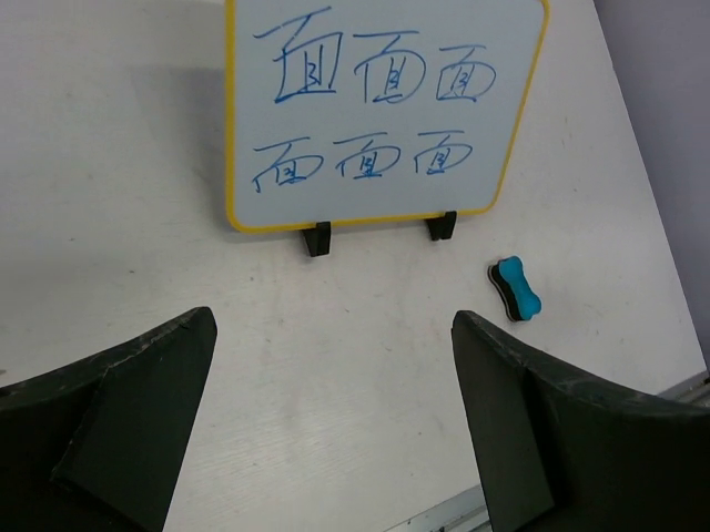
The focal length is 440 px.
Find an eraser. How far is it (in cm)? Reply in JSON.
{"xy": [506, 274], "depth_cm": 48.7}
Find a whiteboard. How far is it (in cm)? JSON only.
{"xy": [375, 110], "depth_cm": 36.4}
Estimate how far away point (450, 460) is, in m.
0.431
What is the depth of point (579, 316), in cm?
55.6
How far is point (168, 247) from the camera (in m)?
0.354
